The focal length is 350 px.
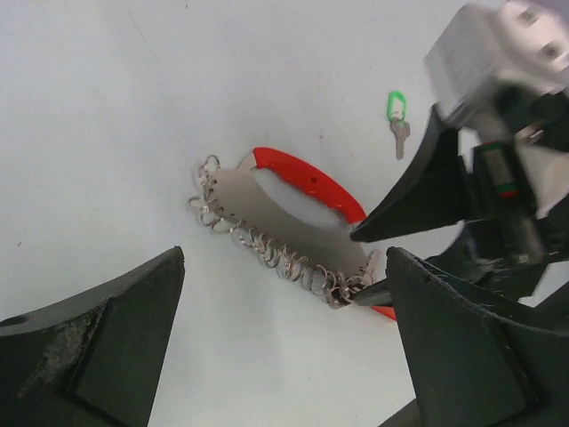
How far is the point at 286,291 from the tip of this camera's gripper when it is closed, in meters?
0.13

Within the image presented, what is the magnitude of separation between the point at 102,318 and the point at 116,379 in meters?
0.02

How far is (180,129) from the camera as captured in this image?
0.28 meters

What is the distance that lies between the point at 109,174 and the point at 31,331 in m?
0.21

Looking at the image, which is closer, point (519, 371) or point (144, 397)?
point (519, 371)

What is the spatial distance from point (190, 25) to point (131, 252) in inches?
8.75

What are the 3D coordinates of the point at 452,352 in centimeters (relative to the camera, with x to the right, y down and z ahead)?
(4.3, 3.6, 9.1)

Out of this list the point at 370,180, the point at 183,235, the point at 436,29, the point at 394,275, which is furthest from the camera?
the point at 436,29

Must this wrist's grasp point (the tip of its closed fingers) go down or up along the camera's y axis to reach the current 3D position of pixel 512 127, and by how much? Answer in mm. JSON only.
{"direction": "up", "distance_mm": 47}

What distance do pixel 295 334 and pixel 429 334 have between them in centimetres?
17.5

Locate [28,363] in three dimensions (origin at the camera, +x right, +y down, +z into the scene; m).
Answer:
(-0.046, 0.026, 0.061)

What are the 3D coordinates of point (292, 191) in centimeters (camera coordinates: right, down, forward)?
(0.4, -2.2, 30.7)

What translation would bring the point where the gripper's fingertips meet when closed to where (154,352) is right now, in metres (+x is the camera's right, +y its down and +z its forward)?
(-0.043, 0.029, -0.032)

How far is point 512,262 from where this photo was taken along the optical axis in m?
0.14

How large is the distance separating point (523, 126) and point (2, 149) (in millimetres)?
292

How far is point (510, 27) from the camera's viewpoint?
0.10m

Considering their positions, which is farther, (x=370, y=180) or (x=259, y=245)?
(x=370, y=180)

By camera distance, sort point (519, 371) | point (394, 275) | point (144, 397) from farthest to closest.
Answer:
point (394, 275) > point (144, 397) > point (519, 371)

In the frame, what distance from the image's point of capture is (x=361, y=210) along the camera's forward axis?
0.32m

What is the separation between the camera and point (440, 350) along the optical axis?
3.87 inches

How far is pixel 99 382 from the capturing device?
0.275ft

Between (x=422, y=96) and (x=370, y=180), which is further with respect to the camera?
(x=422, y=96)

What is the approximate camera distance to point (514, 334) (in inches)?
2.60

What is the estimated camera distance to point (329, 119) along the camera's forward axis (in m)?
0.35

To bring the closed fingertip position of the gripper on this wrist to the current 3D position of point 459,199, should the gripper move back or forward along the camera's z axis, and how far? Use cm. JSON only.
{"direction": "forward", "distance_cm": 6.1}

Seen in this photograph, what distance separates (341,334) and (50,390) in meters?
0.24

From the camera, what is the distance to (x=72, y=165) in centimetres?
24.3
